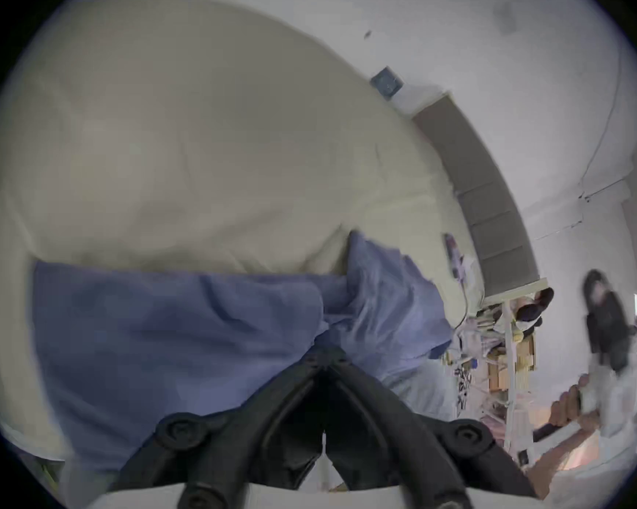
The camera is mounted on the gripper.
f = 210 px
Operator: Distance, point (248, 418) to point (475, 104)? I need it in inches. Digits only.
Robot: 70.5
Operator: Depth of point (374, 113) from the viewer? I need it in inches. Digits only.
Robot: 20.3
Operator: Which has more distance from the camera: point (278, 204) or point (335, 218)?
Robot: point (335, 218)
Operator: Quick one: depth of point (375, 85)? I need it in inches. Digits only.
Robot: 34.2
